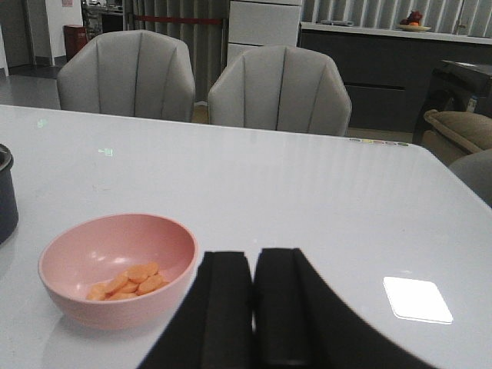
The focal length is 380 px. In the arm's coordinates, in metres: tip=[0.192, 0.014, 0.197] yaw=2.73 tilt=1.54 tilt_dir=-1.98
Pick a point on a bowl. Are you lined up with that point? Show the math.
Bowl: pixel (88, 255)
Going straight down, the gripper lands at: (253, 279)
Offset right in the image ≈ -0.149 m
Offset up in the image ≈ 0.206 m
Image right, in the arm's axes = (cos(yaw), sin(yaw)) = (cos(2.73), sin(2.73)) = (-0.916, 0.400)
Image up, in the arm's axes = (-sin(yaw), cos(yaw)) = (-0.400, -0.916)
Move = offset right · image right + offset up · image up = -0.149 · (-0.916, 0.400) + 0.206 · (-0.400, -0.916) = (0.054, -0.248) m
Goal = tip + move = (0.192, 0.014) + (0.054, -0.248) = (0.246, -0.234) m
Distance to move = √(0.054² + (-0.248)²) = 0.254 m
Lined up (within 0.02 m)? 0.254 ≥ 0.02, so no
